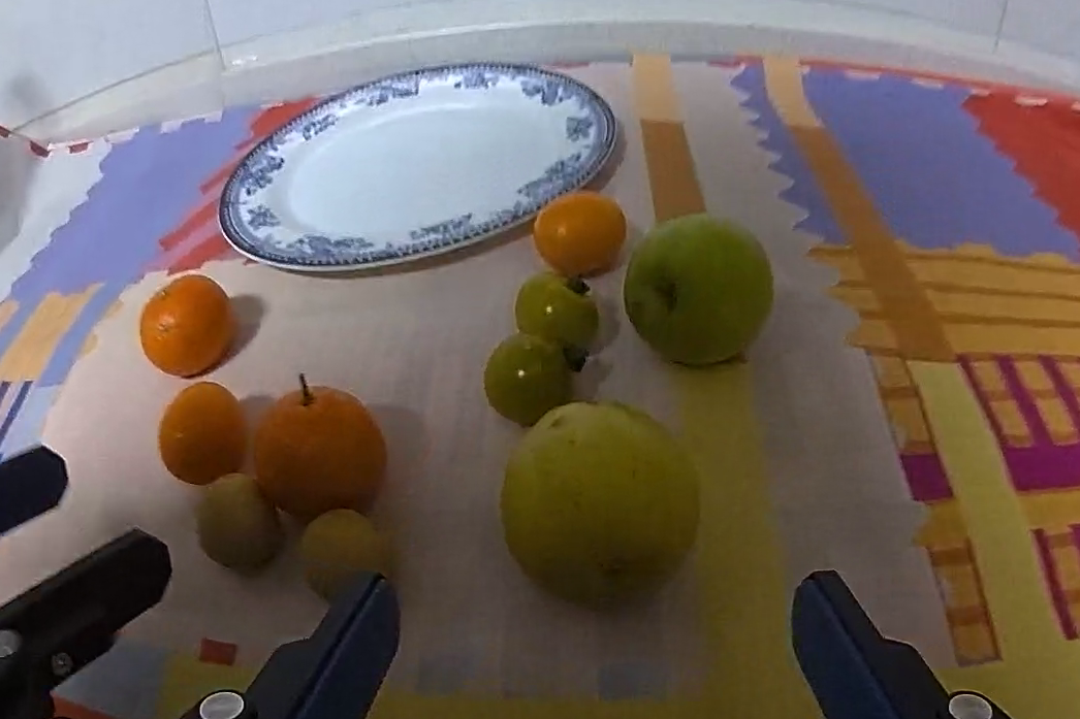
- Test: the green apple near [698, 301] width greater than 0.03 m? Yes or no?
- yes
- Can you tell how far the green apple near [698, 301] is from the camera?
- From where the picture was taken, the green apple near [698, 301] is about 0.191 m away.
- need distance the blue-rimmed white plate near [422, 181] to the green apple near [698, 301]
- The direct distance between the blue-rimmed white plate near [422, 181] and the green apple near [698, 301] works out to 0.185 m.
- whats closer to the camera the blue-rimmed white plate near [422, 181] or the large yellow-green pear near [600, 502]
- Comparing how far the blue-rimmed white plate near [422, 181] and the large yellow-green pear near [600, 502] are from the camera, the nearer is the large yellow-green pear.
